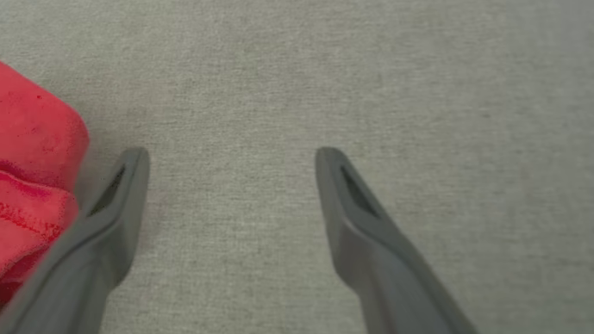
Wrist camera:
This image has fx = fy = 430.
which nearer the point at column 430, row 234 or the point at column 120, row 254:
the point at column 120, row 254
measured depth of the point at column 381, row 65:
9.1 inches
nearer of the point at column 394, row 114 and the point at column 509, row 265:
the point at column 509, row 265
